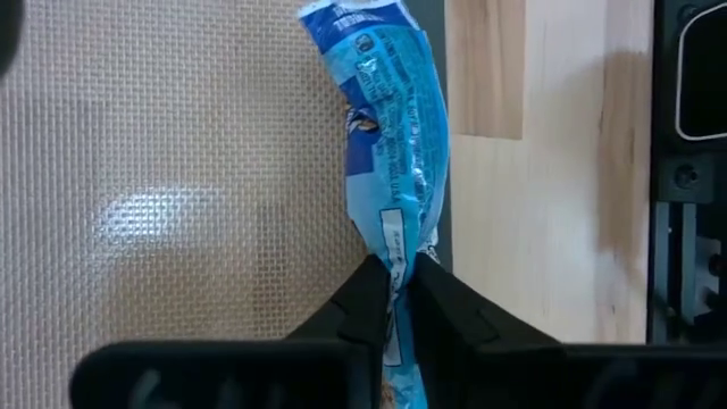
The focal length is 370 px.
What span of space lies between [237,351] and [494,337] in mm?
42

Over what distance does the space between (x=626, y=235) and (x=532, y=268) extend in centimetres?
4.0

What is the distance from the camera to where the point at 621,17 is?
13.4cm

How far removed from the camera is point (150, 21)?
0.104 m

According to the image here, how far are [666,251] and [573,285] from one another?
4.0 centimetres

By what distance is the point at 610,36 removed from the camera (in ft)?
0.436

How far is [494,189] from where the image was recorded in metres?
0.123

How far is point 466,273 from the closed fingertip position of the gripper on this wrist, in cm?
2.5

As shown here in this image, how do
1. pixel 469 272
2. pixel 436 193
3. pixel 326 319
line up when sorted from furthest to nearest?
1. pixel 469 272
2. pixel 436 193
3. pixel 326 319

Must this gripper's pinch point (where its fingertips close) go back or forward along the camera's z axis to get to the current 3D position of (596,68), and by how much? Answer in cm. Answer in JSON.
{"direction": "forward", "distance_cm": 2.2}

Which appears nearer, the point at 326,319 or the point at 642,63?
the point at 326,319

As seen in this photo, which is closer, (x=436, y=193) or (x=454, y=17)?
(x=436, y=193)

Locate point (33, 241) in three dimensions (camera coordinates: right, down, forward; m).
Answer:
(-0.088, 0.009, 0.096)

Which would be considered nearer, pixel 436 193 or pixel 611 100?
pixel 436 193

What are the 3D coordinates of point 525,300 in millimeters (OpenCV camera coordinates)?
(54, 32, 125)

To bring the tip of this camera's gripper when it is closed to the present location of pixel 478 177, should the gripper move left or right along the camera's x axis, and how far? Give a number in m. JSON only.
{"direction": "right", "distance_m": 0.027}

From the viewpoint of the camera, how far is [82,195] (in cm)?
9.9

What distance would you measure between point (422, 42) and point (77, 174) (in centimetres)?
9.7

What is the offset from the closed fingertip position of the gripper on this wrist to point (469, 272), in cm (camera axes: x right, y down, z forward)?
(2.4, 0.2, 1.1)

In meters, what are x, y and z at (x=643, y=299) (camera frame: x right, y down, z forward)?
(0.102, 0.034, 0.135)

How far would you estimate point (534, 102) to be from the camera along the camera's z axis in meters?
0.126

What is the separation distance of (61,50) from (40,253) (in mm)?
55

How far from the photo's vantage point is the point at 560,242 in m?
0.128

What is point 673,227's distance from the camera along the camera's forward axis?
13.4 centimetres

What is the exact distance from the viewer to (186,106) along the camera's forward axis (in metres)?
0.105

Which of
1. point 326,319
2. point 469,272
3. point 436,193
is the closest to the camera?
point 326,319

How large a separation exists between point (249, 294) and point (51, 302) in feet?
0.167
